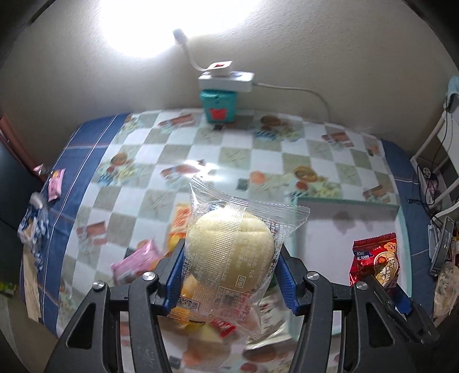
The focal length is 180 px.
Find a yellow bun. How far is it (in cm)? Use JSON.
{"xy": [252, 248], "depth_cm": 9.0}
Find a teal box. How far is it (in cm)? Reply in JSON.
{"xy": [219, 104], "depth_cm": 35.4}
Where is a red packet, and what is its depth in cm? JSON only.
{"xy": [375, 255], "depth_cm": 12.6}
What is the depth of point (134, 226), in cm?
28.8
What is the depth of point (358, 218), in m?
0.284
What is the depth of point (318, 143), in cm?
37.8
